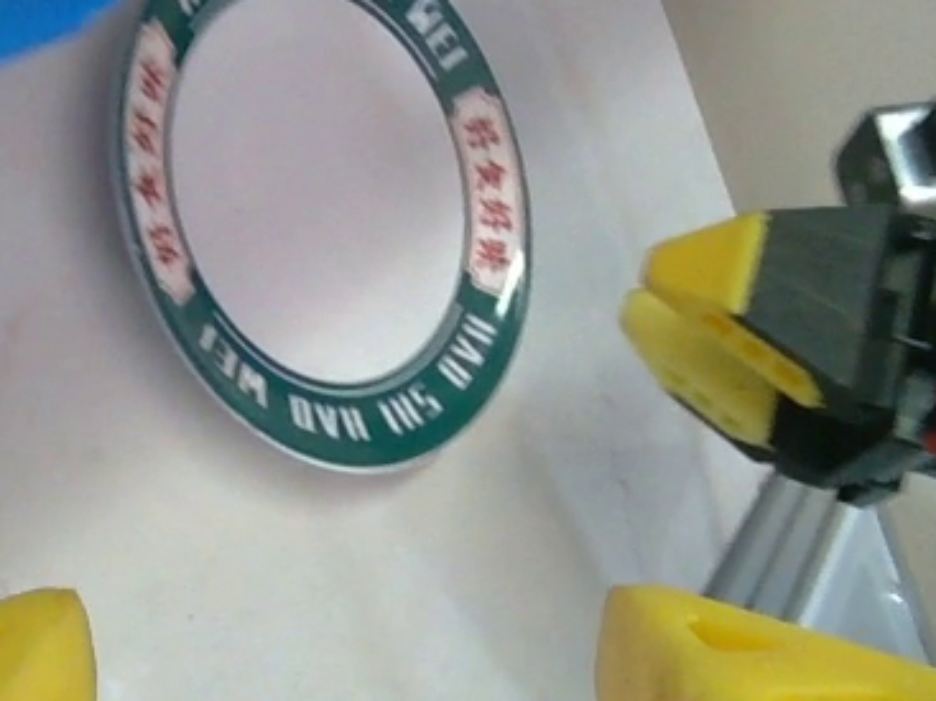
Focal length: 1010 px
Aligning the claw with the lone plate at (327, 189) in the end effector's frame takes 0.003 metres to the left and 0.047 metres down.
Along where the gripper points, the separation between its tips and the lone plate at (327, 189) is 0.235 metres.
